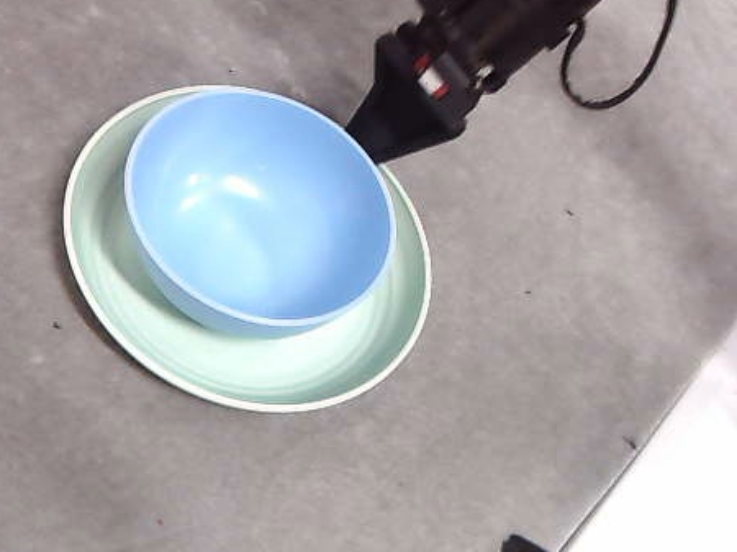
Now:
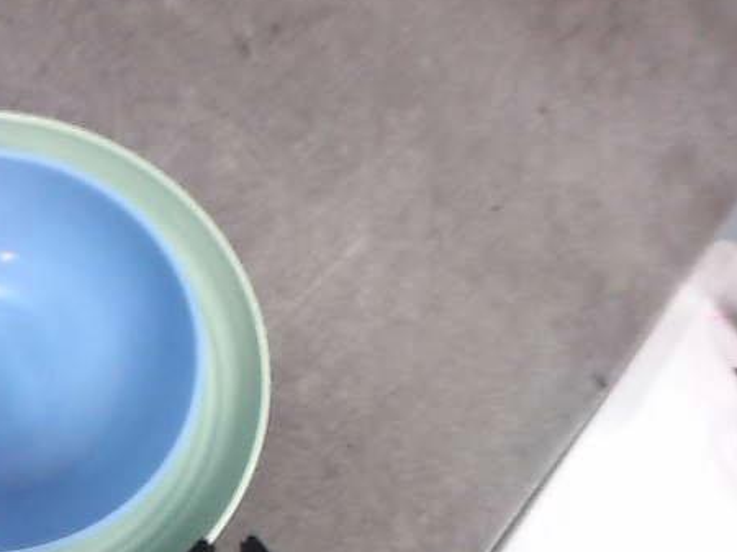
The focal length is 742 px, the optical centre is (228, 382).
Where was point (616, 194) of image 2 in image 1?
[640, 282]
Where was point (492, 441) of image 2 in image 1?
[530, 488]
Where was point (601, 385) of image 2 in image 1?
[631, 446]
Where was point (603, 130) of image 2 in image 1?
[626, 229]
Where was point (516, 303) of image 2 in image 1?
[550, 371]
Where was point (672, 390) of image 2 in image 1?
[699, 454]
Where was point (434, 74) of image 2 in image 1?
[473, 182]
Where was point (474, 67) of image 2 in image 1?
[508, 177]
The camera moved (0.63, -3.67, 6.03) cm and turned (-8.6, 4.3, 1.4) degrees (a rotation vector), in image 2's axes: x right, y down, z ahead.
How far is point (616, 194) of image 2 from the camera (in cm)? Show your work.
Same point in image 1: (640, 282)
Lens distortion: small
With the camera's turn undone = (640, 282) rotated by (8.6, -4.3, -1.4) degrees = (578, 162)
Disparity in x = 578 - 616 = -38 px
Pixels from centre = 578 - 228 = 350 px
Depth = (focal length * move right - pixels from centre * move ahead) / disparity = (742 * 0.63 - 350 * 6.03) / (-38) = (467.46 - 2110.5) / (-38) = -1643.04 / (-38) = 43.2 cm
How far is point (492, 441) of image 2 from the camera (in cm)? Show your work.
Same point in image 1: (530, 488)
Lens distortion: small
With the camera's turn undone = (530, 488) rotated by (8.6, -4.3, -1.4) degrees = (465, 368)
Disparity in y = 368 - 441 = -73 px
Pixels from centre = 368 - 382 = -14 px
Depth = (focal length * move down - pixels from centre * move ahead) / disparity = (742 * (-3.67) - (-14) * 6.03) / (-73) = (-2723.14 - (-84.42)) / (-73) = -2638.72 / (-73) = 36.1 cm
